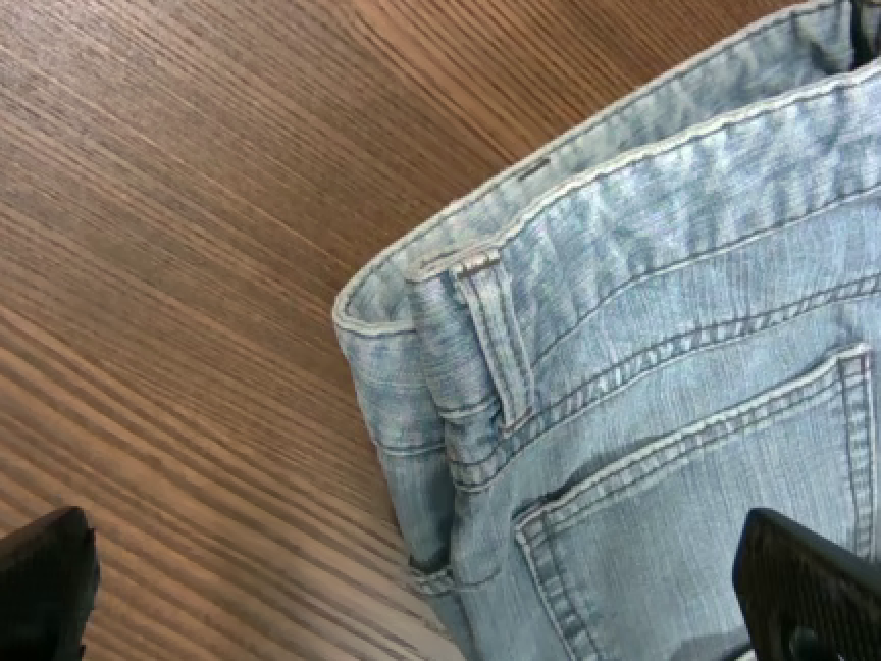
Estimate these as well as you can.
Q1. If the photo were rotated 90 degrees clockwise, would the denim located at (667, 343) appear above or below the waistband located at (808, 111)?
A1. above

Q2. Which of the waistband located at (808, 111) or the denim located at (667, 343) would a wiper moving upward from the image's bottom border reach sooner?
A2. the denim

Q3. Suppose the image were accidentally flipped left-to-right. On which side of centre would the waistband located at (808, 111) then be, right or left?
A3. left

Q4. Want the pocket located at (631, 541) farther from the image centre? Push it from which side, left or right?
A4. left

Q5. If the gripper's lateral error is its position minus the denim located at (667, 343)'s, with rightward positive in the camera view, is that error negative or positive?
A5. negative

